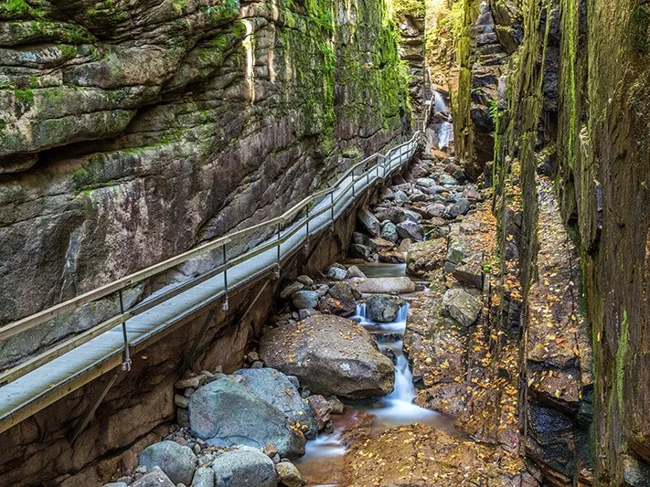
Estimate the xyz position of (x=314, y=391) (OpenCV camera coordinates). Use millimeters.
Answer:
(-202, 2951, 10943)

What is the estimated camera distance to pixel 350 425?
400 inches

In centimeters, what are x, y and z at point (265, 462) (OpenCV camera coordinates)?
(-87, 320, 799)

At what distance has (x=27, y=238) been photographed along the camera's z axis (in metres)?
7.16

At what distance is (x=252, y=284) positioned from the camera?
10.9m

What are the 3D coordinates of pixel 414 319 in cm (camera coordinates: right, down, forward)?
(215, 183, 1326)

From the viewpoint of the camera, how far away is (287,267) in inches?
541

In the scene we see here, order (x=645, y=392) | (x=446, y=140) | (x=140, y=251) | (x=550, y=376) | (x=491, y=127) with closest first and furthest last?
1. (x=645, y=392)
2. (x=550, y=376)
3. (x=140, y=251)
4. (x=491, y=127)
5. (x=446, y=140)

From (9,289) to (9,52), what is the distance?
3.03 m

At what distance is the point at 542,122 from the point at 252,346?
820cm

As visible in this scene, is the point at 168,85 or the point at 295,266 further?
the point at 295,266

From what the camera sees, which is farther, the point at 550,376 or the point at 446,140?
the point at 446,140

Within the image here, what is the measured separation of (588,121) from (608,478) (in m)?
5.12

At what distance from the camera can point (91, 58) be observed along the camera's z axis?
8.05 m

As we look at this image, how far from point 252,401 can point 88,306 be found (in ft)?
9.90

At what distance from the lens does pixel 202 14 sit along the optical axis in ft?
33.2

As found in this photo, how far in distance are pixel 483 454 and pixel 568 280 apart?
294cm

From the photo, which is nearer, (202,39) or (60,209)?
(60,209)

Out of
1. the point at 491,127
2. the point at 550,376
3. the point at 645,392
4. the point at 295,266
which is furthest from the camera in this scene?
the point at 491,127

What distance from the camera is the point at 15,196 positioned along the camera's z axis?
6.99 meters

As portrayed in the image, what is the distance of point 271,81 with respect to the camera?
1321cm

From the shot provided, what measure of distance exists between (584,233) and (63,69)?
7.62 m

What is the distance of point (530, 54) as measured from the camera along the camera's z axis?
15421 millimetres
